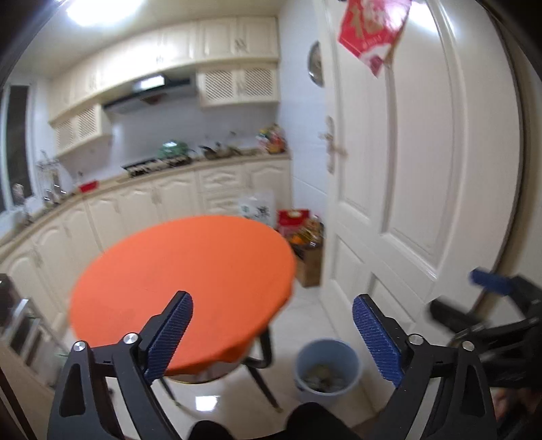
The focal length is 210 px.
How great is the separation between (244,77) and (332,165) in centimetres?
151.4

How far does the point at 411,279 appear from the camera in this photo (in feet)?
1.769

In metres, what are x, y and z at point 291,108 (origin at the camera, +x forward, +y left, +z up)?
(1.650, -0.185, 1.132)

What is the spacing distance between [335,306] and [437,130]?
3.502 feet

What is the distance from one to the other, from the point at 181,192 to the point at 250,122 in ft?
3.685

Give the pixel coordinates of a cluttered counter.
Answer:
(171, 172)

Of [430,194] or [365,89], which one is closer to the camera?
[430,194]

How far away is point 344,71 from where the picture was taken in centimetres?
63.6

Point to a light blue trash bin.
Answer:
[326,367]

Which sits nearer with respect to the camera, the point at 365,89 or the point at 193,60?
the point at 365,89

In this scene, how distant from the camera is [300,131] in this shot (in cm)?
158.7

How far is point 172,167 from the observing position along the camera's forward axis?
1.840 meters

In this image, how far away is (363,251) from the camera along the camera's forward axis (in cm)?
81.1

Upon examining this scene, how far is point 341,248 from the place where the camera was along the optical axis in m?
1.052

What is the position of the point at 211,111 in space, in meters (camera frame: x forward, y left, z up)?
(2.049, 0.660, 1.393)

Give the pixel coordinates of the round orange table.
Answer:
(183, 287)

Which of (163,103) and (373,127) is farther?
(163,103)

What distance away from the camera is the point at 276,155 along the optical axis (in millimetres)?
1895

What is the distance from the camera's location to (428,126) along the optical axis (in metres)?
0.374

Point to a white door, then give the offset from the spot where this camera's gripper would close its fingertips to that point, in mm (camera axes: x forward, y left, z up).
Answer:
[423, 169], offset (307, -399, 211)

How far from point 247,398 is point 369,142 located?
1.190 meters
